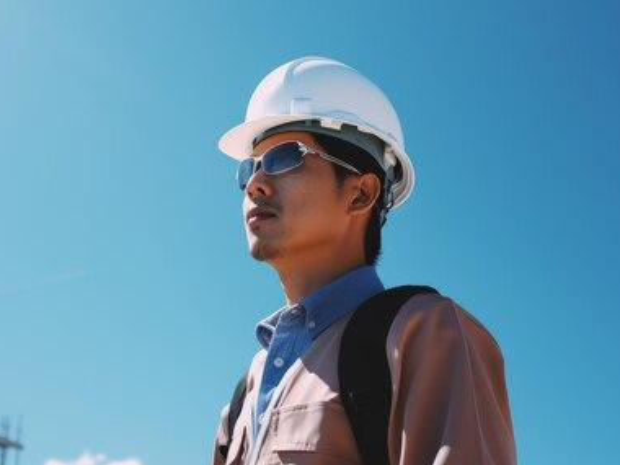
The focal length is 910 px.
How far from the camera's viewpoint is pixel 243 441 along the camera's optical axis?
2.75 meters

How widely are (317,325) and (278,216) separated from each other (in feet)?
1.21

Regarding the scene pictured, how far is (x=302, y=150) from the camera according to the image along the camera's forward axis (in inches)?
115

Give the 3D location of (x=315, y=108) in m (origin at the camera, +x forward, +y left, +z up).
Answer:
(3.09, -0.02, 0.42)

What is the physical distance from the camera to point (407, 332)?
2238 millimetres

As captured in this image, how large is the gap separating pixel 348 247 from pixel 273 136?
0.49 metres

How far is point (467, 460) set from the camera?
2.02 m

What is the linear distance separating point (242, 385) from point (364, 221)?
0.69 meters

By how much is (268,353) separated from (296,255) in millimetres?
319

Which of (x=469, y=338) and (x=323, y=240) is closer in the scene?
(x=469, y=338)

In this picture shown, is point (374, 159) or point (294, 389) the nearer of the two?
point (294, 389)

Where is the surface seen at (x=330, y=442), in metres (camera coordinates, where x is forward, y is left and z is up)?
(2.27, -0.05, -0.52)

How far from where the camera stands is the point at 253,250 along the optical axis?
286cm

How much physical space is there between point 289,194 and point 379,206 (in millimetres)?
360

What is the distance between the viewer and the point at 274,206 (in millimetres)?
2857

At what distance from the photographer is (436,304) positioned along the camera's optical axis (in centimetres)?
229

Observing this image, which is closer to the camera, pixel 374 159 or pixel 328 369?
pixel 328 369

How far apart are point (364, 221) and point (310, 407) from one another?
2.66ft

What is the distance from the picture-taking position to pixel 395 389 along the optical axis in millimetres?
2192

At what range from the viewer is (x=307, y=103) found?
3109mm

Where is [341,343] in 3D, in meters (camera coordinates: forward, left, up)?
(2.40, -0.08, -0.29)
